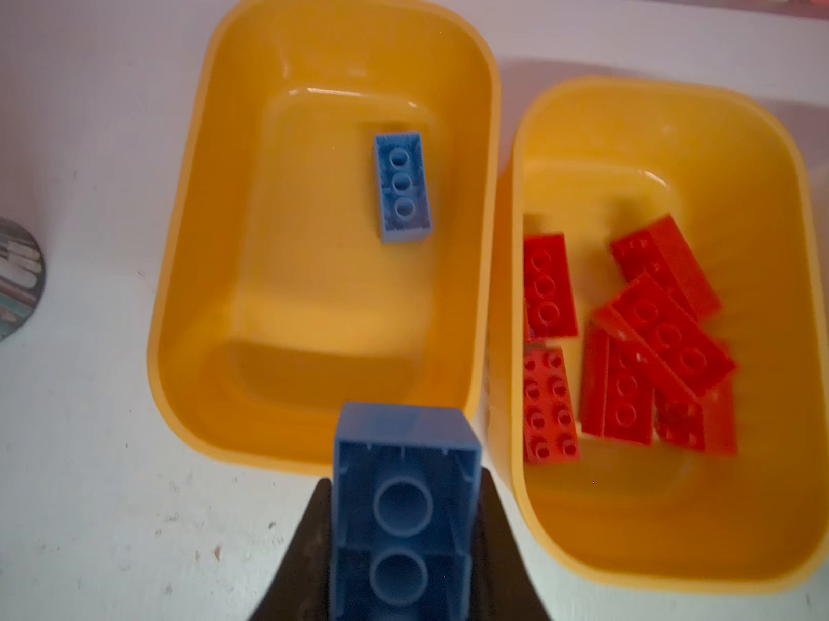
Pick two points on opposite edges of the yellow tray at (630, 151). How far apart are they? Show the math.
True size ≈ 24.5 cm
Edges: (663, 83), (666, 588)
Apparent size = √((666 − 663)² + (588 − 83)²) = 505 px
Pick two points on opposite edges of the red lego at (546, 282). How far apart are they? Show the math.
True size ≈ 6.1 cm
Edges: (541, 236), (552, 337)
Apparent size = √((552 − 541)² + (337 − 236)²) = 102 px
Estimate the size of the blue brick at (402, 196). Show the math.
True size ≈ 6.8 cm
Edges: (397, 134), (407, 241)
Apparent size = √((407 − 397)² + (241 − 134)²) = 107 px
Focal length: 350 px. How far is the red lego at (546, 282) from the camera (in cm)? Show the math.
Depth = focal length × true size ÷ apparent size = 350 × 6.1 ÷ 102 = 20.9 cm
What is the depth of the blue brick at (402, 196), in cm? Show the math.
Depth = focal length × true size ÷ apparent size = 350 × 6.8 ÷ 107 = 22.2 cm
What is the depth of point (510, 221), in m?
0.184
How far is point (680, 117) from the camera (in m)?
0.212
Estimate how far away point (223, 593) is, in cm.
21.4
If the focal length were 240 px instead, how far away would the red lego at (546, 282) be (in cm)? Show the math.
Depth = focal length × true size ÷ apparent size = 240 × 6.1 ÷ 102 = 14.4 cm
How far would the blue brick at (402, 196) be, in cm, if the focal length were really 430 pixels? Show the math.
Depth = focal length × true size ÷ apparent size = 430 × 6.8 ÷ 107 = 27.3 cm
